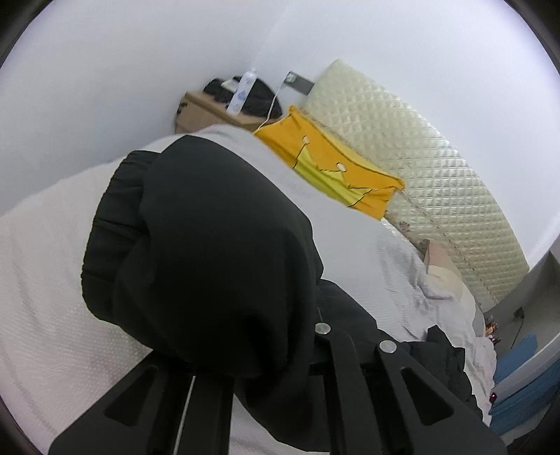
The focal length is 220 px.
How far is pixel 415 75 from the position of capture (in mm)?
663

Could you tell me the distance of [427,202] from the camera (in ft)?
2.750

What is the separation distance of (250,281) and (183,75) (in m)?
1.057

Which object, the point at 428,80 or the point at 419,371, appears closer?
the point at 419,371

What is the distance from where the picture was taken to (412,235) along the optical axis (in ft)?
3.032

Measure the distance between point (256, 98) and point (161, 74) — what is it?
496mm

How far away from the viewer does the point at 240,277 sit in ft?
0.202

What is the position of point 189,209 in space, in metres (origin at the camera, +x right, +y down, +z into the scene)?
(-0.028, -0.007, 0.065)

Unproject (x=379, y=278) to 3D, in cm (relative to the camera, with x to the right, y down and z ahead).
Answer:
(24.2, 11.3, 47.1)

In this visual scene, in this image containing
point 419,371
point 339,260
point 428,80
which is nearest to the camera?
point 419,371

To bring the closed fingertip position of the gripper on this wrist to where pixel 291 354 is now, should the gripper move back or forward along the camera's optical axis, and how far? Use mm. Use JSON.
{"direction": "back", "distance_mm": 64}

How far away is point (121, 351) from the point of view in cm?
17.8

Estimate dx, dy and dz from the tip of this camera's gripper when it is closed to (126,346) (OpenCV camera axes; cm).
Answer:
(-18.3, 10.5, 5.6)

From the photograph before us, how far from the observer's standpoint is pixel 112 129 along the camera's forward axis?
624mm

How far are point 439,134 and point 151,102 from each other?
1.277 metres

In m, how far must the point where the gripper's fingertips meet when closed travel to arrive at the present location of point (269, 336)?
0.069

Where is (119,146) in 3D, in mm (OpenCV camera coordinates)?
(-707, -377, 719)

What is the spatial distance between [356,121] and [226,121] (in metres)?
0.570

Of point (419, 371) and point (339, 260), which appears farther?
point (339, 260)

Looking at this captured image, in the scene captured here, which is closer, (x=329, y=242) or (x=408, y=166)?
(x=329, y=242)

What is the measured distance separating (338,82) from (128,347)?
3.702ft

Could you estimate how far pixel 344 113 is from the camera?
33.49 inches

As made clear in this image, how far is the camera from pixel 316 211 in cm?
54.9

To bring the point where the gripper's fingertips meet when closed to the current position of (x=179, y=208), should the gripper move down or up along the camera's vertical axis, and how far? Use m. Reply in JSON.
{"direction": "up", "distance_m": 0.042}

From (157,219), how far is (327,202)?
56.4 cm

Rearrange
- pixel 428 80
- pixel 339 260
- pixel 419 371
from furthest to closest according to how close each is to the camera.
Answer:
pixel 428 80 → pixel 339 260 → pixel 419 371

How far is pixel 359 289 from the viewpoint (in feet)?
1.402
